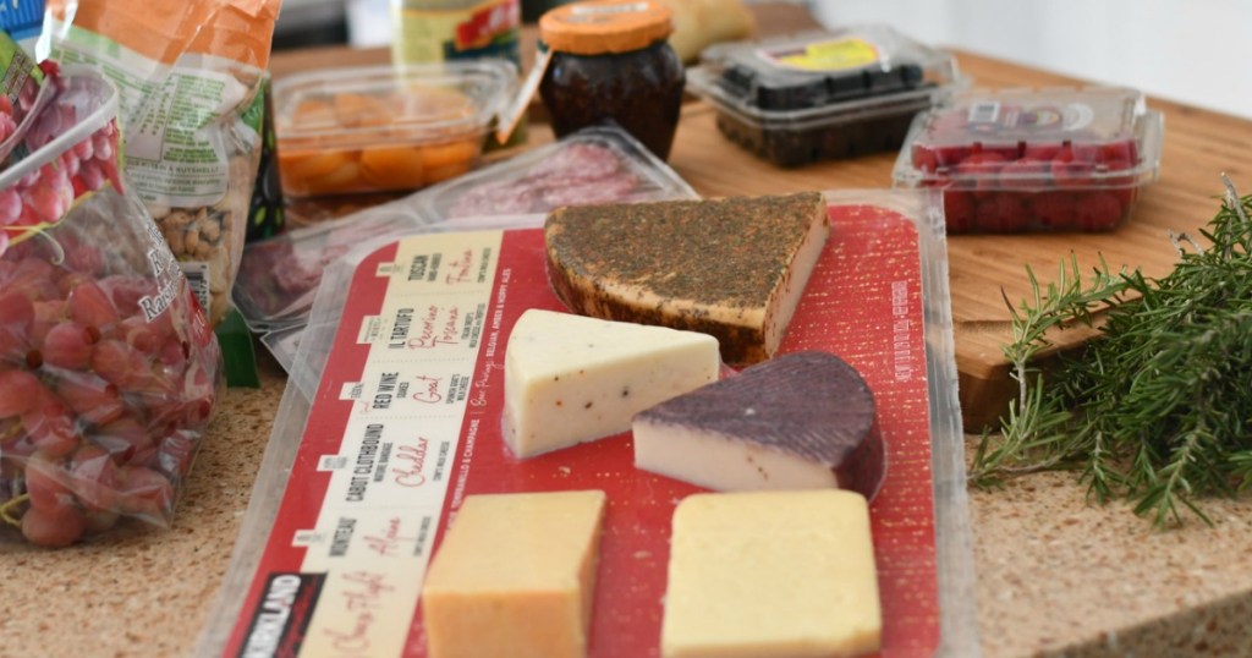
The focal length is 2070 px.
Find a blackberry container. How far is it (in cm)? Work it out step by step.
Position in the image: (823, 91)
Opposite edges: (690, 91), (957, 81)
Apparent size = sqrt((957 - 690)^2 + (91 - 81)^2) = 267 px
Physical size: about 15.9 cm
Depth = focal length * physical size / apparent size = 2070 * 15.9 / 267 = 123.3 cm
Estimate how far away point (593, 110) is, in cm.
120.8
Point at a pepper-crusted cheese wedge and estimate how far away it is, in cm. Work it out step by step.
Position in the image: (691, 264)
Opposite edges: (549, 259), (812, 269)
Apparent size = sqrt((812 - 549)^2 + (269 - 259)^2) = 263 px
Physical size: about 12.7 cm
Depth = focal length * physical size / apparent size = 2070 * 12.7 / 263 = 100.0 cm
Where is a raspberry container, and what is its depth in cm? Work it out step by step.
Position in the image: (1036, 157)
Opposite edges: (895, 164), (1158, 152)
Apparent size = sqrt((1158 - 895)^2 + (164 - 152)^2) = 263 px
Physical size: about 13.9 cm
Depth = focal length * physical size / apparent size = 2070 * 13.9 / 263 = 109.4 cm
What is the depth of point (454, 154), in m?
1.211
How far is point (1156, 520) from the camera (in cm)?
85.4
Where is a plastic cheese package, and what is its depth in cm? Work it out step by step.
Position in the image: (449, 448)
Opposite edges: (261, 466), (955, 398)
Apparent size = sqrt((955 - 261)^2 + (466 - 398)^2) = 697 px
Physical size: about 31.0 cm
Depth = focal length * physical size / apparent size = 2070 * 31.0 / 697 = 92.1 cm
